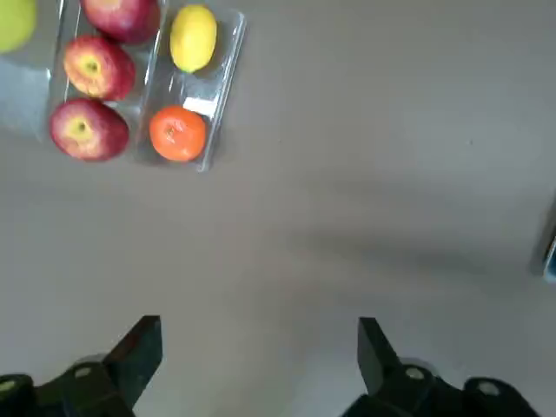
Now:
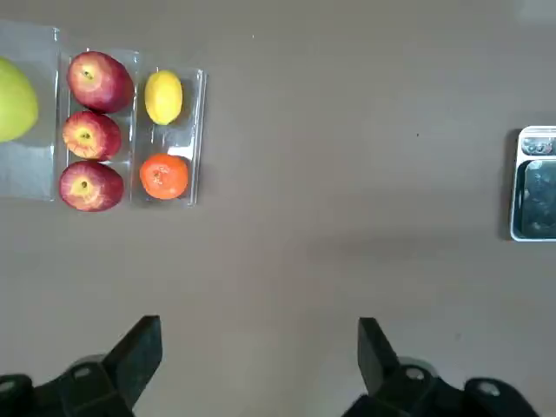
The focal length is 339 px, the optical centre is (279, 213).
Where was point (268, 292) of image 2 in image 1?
[271, 282]
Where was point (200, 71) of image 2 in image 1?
[241, 15]
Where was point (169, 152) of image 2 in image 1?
[188, 106]
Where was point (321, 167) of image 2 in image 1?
[357, 155]
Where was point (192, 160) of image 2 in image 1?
[213, 120]
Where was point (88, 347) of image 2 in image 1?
[61, 306]
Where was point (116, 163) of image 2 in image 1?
[124, 107]
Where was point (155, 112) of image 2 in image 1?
[180, 55]
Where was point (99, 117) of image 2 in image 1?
[112, 47]
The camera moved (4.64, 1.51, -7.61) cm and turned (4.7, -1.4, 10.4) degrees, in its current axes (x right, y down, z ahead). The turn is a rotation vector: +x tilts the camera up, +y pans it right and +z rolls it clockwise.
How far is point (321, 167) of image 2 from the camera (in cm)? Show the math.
In image 1: (357, 155)
Lens distortion: small
Without the rotation = (357, 155) rotated by (-4.7, 1.4, -10.4) degrees = (356, 169)
Disparity in x = 356 − 321 = 35 px
Pixels from centre = 356 − 279 = 77 px
Depth = (focal length × move right − pixels from centre × move ahead) / disparity = (339 × 4.64 − 77 × (-7.61)) / 35 = (1572.96 − (-585.97)) / 35 = 2158.93 / 35 = 61.7 cm
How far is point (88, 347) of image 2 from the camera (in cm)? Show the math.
In image 1: (61, 306)
Lens distortion: small
Without the rotation = (61, 306) rotated by (-4.7, 1.4, -10.4) degrees = (89, 373)
Disparity in y = 373 − 347 = 26 px
Pixels from centre = 373 − 213 = 160 px
Depth = (focal length × move down − pixels from centre × move ahead) / disparity = (339 × 1.51 − 160 × (-7.61)) / 26 = (511.89 − (-1217.6)) / 26 = 1729.49 / 26 = 66.5 cm
